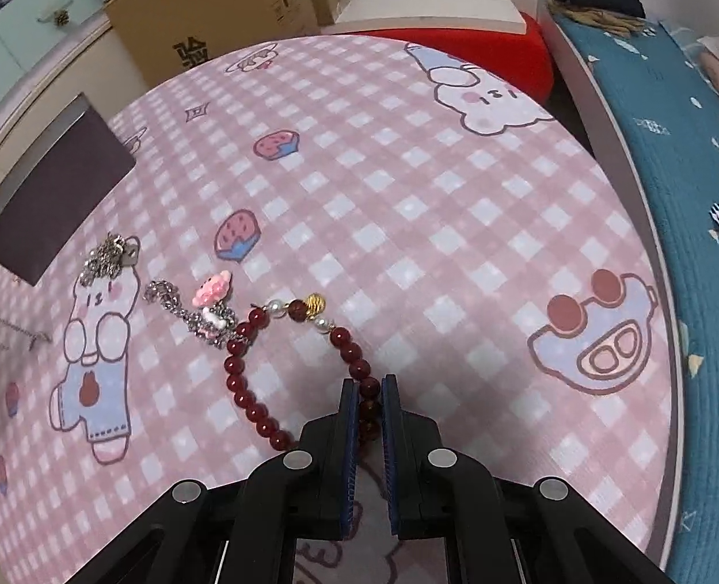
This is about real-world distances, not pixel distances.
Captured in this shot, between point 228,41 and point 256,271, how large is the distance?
85.5cm

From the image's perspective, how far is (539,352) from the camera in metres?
0.122

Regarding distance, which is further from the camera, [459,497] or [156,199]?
[156,199]

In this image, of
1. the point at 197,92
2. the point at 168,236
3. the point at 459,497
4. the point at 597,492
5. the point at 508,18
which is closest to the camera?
the point at 459,497

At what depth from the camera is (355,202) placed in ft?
0.552

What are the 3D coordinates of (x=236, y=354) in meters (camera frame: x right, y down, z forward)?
(-0.052, 0.026, 0.143)

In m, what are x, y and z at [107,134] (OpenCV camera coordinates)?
(-0.190, -0.121, 0.199)

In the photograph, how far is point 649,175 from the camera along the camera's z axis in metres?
0.477

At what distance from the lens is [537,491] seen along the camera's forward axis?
6.0 centimetres

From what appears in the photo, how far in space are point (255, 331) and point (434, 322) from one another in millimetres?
75

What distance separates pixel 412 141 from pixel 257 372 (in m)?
0.141

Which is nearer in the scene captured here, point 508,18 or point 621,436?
point 621,436

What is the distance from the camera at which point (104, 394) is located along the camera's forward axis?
149 mm

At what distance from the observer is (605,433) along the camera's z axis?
0.102 metres

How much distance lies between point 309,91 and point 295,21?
2.660 ft

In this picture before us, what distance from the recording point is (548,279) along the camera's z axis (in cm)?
13.3

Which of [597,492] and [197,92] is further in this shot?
[197,92]

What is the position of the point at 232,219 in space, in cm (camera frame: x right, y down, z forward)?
(-6.8, -3.9, 18.0)

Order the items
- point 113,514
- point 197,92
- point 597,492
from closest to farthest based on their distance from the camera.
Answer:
point 597,492, point 113,514, point 197,92

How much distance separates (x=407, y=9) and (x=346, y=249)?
4.147ft

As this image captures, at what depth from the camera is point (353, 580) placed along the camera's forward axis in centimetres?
9.7

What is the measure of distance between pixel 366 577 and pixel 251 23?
3.122 feet

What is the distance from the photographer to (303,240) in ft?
0.538
